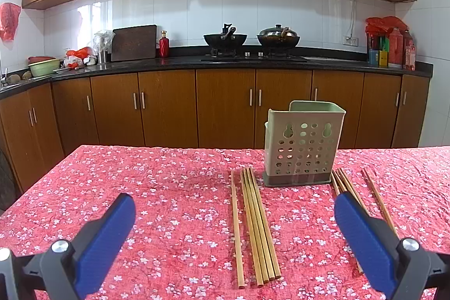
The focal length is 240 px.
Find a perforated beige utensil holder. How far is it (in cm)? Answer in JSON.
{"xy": [303, 135], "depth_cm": 38.5}
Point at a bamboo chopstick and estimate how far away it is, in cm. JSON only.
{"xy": [233, 193], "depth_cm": 38.9}
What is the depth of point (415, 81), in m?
1.52
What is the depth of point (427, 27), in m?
1.45
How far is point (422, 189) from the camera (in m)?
0.37
